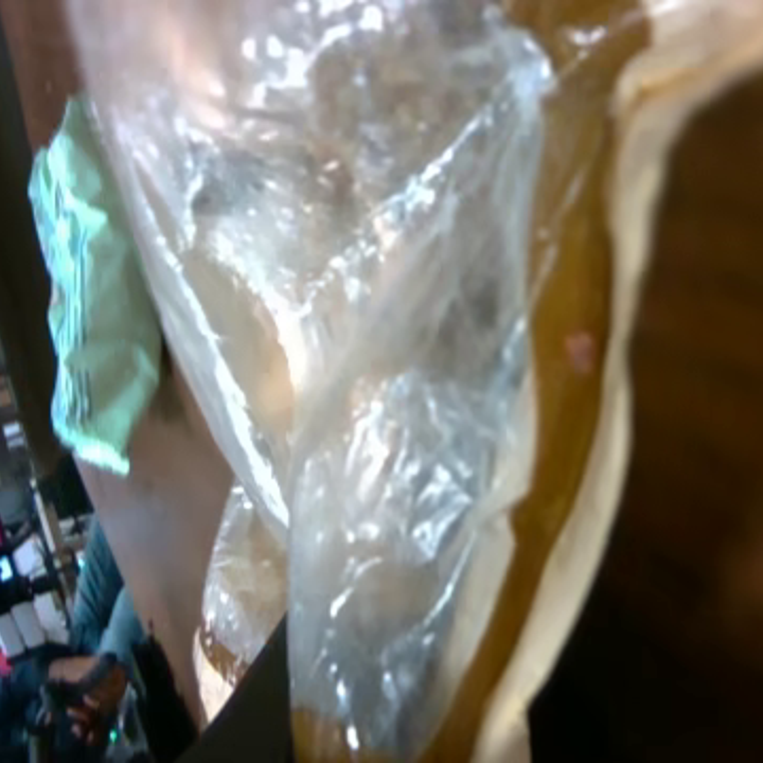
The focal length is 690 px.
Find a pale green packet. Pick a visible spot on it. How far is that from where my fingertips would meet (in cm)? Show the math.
Where the fingertips would meet: at (431, 631), depth: about 9.5 cm
Pale green packet: at (102, 314), depth: about 22.9 cm
Ahead = object depth - fingertip depth = 22.9 - 9.5 = 13.4 cm
Right of the fingertips: about -11.0 cm
Down from the fingertips: about -5.6 cm
Distance = sqrt(ahead^2 + right^2 + down^2) = sqrt(13.4^2 + (-11.0)^2 + (-5.6)^2) = 18.2 cm
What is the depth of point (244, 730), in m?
0.06
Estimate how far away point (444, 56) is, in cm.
8.1
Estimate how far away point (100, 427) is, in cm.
22.8
